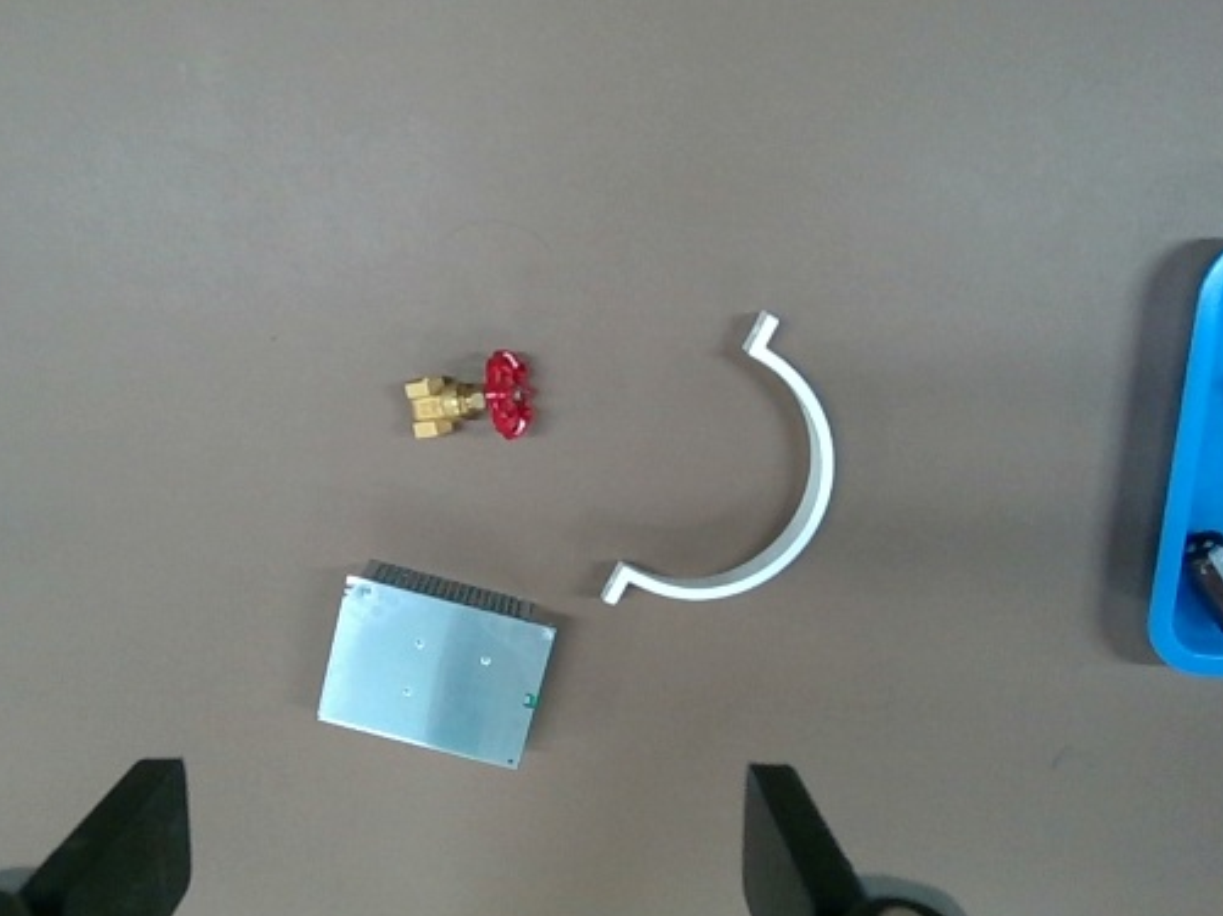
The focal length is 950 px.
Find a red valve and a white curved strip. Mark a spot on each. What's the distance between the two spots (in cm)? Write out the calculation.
Red valve: pixel (508, 404), depth ≈ 54.3 cm
White curved strip: pixel (775, 558), depth ≈ 57.1 cm
Gap across the image ≈ 18.4 cm
Depth gap = 57.1 - 54.3 = 2.8 cm
Distance = √(gap across the image² + depth gap²) = √(18.4² + 2.8²) = 18.6 cm
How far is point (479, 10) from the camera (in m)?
0.543
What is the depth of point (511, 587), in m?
0.607
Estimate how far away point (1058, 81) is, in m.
0.538
